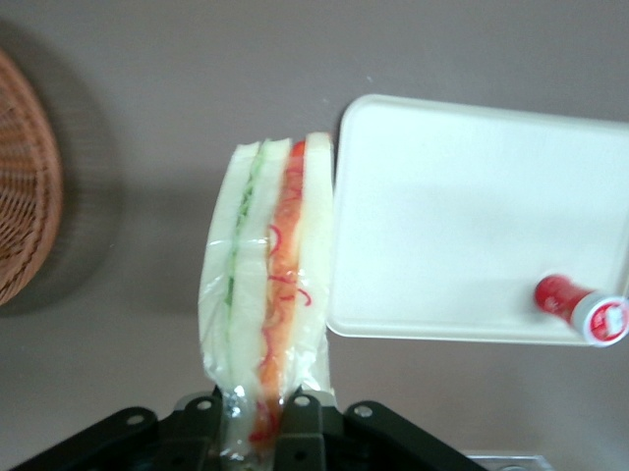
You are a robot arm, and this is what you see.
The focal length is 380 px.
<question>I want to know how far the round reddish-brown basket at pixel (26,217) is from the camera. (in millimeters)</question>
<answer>About 368 millimeters.</answer>
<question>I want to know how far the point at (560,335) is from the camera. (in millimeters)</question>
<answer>About 481 millimeters.</answer>
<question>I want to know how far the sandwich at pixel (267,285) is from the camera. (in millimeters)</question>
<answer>About 130 millimeters.</answer>
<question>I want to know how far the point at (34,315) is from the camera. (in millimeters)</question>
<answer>About 409 millimeters.</answer>
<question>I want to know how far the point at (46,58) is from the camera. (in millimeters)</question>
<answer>About 357 millimeters.</answer>
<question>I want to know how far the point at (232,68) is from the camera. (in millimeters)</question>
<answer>About 379 millimeters.</answer>
